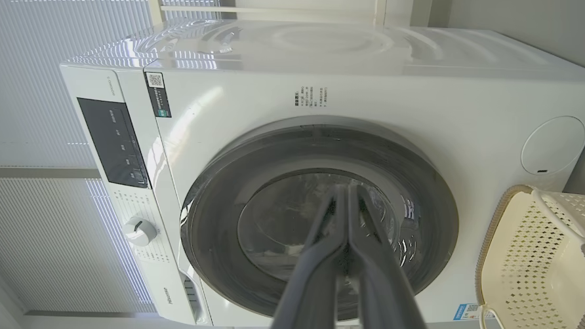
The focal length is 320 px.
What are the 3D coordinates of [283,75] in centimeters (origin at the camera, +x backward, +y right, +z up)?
(-42.4, -1.1, 11.8)

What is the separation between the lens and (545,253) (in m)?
0.541

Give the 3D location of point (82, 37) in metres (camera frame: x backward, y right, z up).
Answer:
(-1.278, -0.784, 0.479)

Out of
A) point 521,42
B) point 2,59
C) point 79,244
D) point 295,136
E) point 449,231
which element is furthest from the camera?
point 79,244

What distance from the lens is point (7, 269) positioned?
2.025 m

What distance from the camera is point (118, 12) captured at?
1217 millimetres

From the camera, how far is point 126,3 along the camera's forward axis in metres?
1.196

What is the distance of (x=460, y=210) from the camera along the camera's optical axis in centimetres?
53.0

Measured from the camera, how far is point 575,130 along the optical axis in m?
0.431

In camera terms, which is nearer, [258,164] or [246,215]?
[258,164]

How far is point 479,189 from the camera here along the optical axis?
0.503 m

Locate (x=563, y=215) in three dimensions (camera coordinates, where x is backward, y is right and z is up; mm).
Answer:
(-383, 354, -70)

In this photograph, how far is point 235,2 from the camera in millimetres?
1099

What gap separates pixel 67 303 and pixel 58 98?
1396mm

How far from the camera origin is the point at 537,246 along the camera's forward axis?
0.539m

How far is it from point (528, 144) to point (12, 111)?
1853 mm

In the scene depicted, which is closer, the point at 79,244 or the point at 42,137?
the point at 42,137

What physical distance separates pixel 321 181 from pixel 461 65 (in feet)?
0.933

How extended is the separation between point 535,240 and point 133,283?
206.6 cm

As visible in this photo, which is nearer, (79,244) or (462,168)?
(462,168)

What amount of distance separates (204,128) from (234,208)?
0.139m

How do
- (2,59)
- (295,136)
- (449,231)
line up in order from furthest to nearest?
1. (2,59)
2. (449,231)
3. (295,136)

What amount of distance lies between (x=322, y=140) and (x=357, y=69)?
0.363 feet
